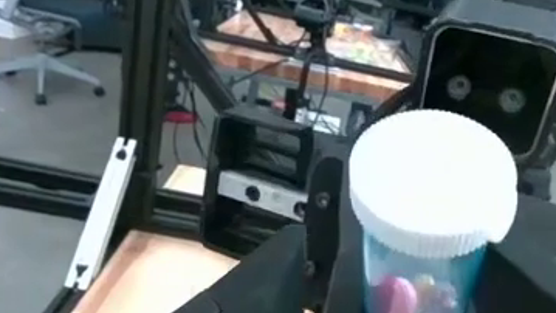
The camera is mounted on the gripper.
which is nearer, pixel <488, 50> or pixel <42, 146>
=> For pixel <488, 50> versus pixel <42, 146>, closer to the camera is pixel <488, 50>.
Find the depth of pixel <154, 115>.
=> Pixel <154, 115> lies at roughly 53.6 centimeters from the camera.
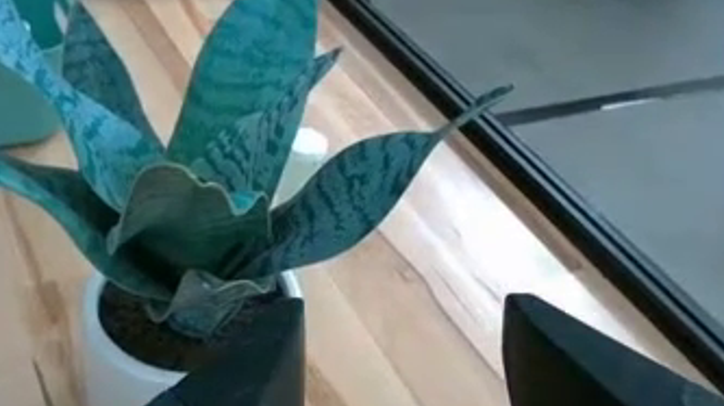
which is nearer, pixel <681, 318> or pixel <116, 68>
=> For pixel <681, 318> versus pixel <116, 68>, closer to the camera is pixel <116, 68>.
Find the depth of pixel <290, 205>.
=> Pixel <290, 205> lies at roughly 29.0 centimeters from the camera.
